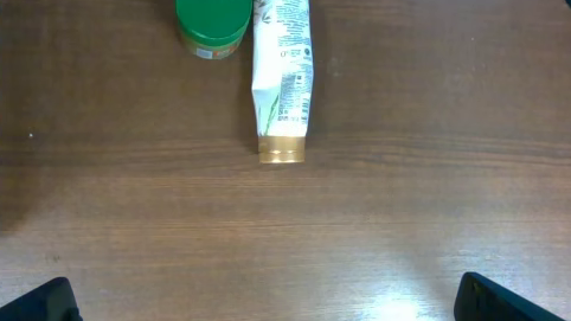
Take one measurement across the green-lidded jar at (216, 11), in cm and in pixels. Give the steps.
Real span ≈ 6.5 cm
Opposite edges: (175, 11), (251, 11)
Span in pixels = 251 - 175 = 76 px
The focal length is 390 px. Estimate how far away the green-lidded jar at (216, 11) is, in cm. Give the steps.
Depth = focal length * real span / span in pixels = 390 * 6.5 / 76 = 33.4 cm
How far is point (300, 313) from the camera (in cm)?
43.8
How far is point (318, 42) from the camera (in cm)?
43.1
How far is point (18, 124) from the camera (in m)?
0.384
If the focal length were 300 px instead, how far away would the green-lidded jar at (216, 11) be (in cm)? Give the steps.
Depth = focal length * real span / span in pixels = 300 * 6.5 / 76 = 25.7 cm
